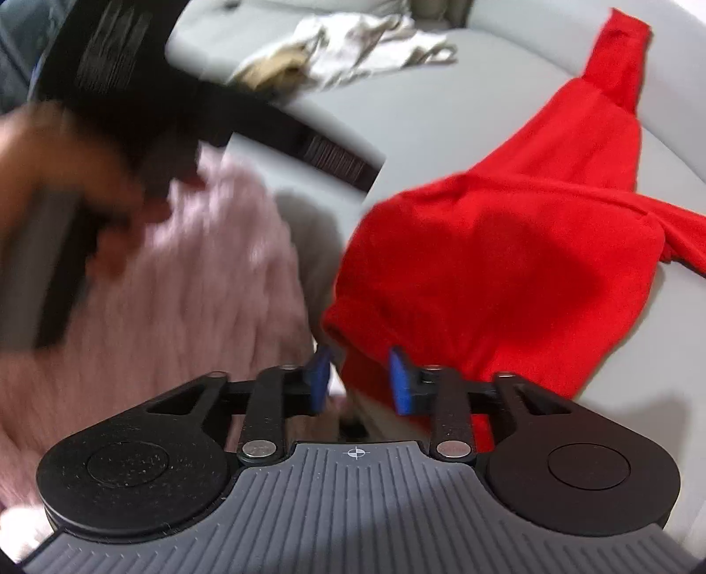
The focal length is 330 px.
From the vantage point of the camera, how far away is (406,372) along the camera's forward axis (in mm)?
98

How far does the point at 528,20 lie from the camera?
41.1 cm

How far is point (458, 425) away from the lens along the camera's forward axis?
0.065m

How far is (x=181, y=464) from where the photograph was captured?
0.048 meters

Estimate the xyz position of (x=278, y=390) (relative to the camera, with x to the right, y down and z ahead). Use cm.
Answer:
(-2.1, 2.7, 7.9)

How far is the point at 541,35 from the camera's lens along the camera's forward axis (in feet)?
1.351

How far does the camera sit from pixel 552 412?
2.71 inches

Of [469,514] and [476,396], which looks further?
[476,396]

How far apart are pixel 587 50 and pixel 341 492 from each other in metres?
0.659

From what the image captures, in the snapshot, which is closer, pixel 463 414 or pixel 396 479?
pixel 396 479

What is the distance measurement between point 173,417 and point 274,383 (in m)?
0.029

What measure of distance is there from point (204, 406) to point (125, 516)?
0.037m

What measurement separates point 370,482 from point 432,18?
0.817 meters

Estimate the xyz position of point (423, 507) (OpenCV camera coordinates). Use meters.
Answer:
(0.009, 0.035, 0.043)

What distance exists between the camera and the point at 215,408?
0.232 ft

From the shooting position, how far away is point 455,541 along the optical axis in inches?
1.38

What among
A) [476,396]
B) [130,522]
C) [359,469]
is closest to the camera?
[130,522]

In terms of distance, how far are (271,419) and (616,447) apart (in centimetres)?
7.5

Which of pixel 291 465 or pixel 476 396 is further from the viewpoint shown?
pixel 476 396

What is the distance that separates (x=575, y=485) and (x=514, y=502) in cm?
1.3

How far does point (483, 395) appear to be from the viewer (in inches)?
3.22

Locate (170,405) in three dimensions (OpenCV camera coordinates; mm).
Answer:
(-48, 31, 70)

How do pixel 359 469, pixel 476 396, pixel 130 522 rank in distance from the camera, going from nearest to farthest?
pixel 130 522, pixel 359 469, pixel 476 396
